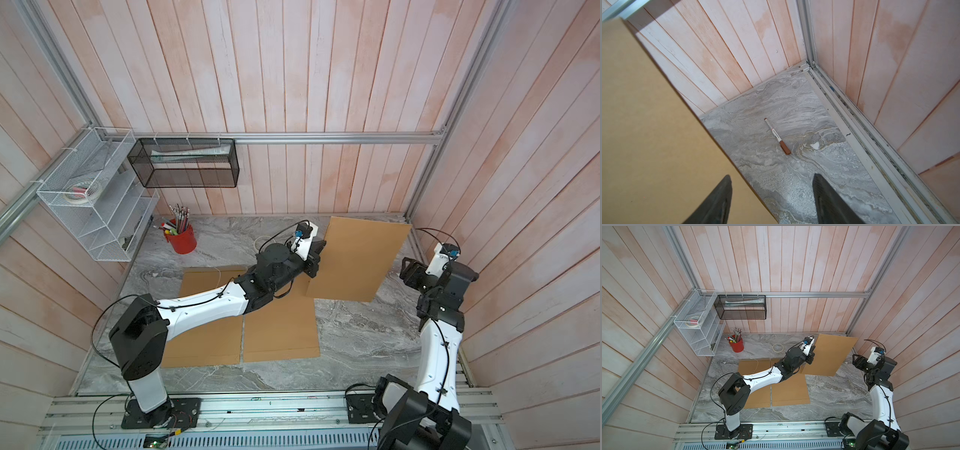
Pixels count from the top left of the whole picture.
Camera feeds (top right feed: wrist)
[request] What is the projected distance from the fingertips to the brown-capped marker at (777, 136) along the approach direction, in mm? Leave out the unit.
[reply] 232
